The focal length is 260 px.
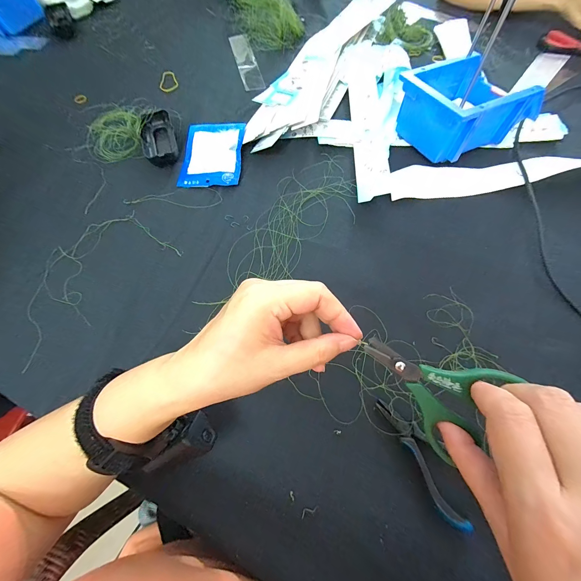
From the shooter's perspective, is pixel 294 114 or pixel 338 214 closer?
pixel 338 214

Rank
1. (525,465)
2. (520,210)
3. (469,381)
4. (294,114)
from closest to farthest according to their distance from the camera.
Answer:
(525,465) < (469,381) < (520,210) < (294,114)

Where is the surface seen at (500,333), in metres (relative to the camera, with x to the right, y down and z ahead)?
(0.252, 0.051, 0.310)

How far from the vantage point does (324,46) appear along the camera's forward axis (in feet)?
1.627

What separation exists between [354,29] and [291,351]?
0.670m

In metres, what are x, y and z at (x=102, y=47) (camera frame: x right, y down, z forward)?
(-0.396, -0.512, 0.546)

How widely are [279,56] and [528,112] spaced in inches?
17.91

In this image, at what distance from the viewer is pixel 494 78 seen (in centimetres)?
49.5

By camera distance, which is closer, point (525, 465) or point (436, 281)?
point (525, 465)

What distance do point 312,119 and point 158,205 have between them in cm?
26.9

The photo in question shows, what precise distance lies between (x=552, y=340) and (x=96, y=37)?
980 mm

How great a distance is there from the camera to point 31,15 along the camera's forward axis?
57.1 cm

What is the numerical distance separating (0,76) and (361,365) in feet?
2.770

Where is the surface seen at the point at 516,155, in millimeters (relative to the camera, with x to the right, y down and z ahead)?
(355, -213, 408)

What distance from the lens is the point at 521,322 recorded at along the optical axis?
1.021ft

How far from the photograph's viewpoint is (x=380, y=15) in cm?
51.5

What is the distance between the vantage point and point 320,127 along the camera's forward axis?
0.437 metres

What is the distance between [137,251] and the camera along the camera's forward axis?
0.365 metres

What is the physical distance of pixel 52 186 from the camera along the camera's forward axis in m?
0.563

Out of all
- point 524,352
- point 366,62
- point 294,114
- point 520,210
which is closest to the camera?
point 524,352

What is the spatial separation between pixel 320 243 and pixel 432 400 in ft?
0.783

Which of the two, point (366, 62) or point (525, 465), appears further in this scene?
point (366, 62)

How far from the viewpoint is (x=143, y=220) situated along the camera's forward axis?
37.7 cm
